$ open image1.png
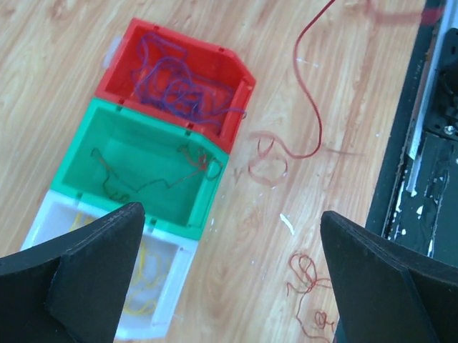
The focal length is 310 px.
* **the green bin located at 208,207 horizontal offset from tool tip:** 3 cm to the left
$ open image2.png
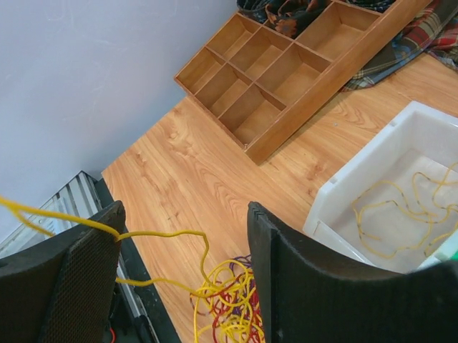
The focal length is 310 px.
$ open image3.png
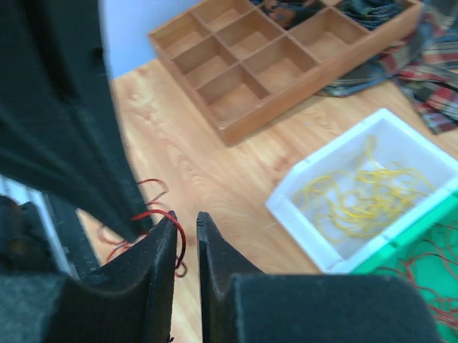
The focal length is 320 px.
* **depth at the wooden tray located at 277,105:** 47 cm
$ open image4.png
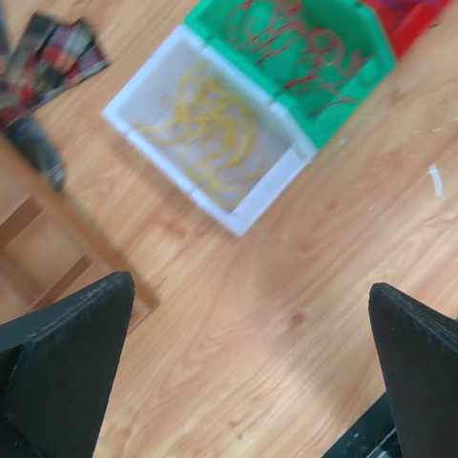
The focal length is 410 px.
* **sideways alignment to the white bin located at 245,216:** 1 cm to the left
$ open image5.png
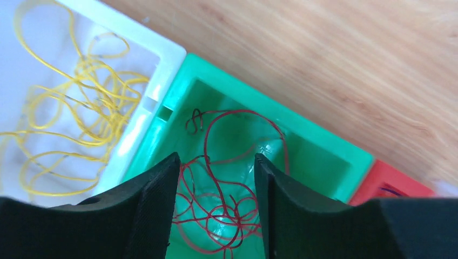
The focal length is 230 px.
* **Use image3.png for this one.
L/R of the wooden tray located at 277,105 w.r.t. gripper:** Right
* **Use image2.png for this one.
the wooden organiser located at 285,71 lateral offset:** 14 cm to the right
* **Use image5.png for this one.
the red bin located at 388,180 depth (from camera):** 13 cm
